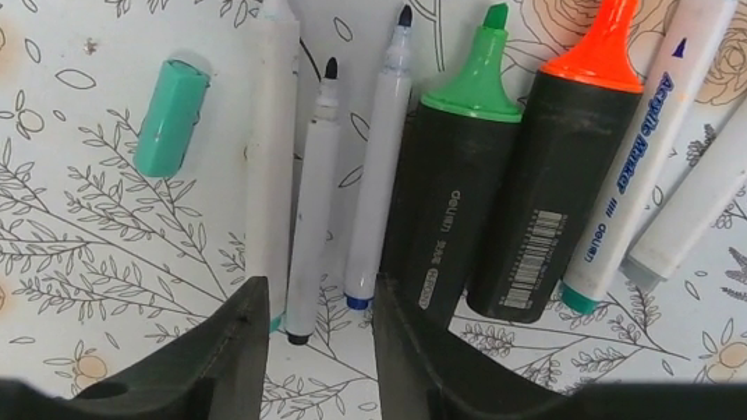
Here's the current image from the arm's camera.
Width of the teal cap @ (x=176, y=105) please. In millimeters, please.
13 mm
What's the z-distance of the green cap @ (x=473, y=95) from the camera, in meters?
0.14 m
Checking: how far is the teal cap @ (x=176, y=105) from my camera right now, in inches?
6 in
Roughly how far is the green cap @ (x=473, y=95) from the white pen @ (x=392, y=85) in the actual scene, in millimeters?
21 mm
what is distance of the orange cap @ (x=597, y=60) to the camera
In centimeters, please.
13 cm
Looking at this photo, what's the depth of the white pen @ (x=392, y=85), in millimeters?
143 mm
